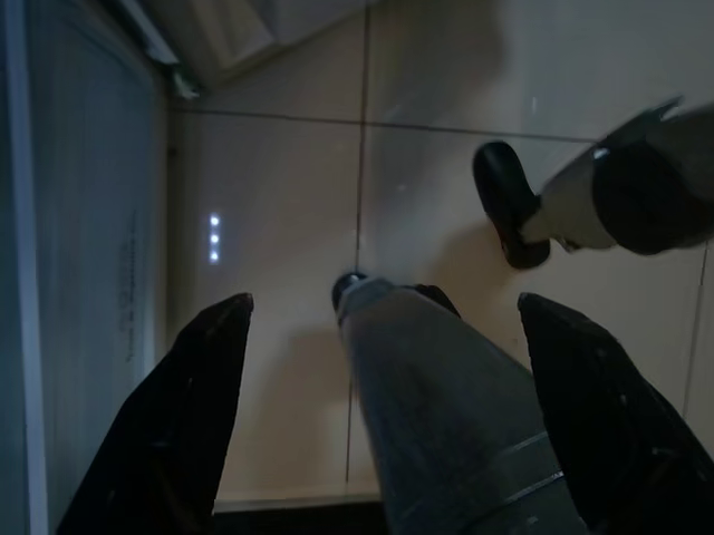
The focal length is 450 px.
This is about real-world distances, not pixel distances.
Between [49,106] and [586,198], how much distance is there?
0.41m

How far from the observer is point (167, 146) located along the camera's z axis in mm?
563

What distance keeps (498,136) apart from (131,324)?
535 mm

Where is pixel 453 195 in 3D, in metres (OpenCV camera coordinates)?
(0.138, -0.104, 0.642)

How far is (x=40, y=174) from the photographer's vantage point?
0.29m

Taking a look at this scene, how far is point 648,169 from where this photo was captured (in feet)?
1.01

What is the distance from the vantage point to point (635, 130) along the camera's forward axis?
1.061ft

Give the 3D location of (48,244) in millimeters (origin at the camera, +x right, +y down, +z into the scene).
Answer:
(-212, -16, 302)

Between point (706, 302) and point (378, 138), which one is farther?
point (706, 302)

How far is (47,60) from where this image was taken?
0.962ft

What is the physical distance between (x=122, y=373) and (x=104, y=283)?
108 mm

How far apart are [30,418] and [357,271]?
41.5cm

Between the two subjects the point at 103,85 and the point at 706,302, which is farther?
the point at 706,302

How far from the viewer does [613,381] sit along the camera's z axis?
0.07 metres

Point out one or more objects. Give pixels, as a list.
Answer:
- tiled floor (279, 202)

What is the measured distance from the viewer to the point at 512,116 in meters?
0.64

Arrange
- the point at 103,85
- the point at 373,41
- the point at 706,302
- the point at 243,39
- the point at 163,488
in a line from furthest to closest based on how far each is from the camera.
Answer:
the point at 706,302 > the point at 373,41 > the point at 243,39 > the point at 103,85 > the point at 163,488

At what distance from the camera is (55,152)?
0.31 metres
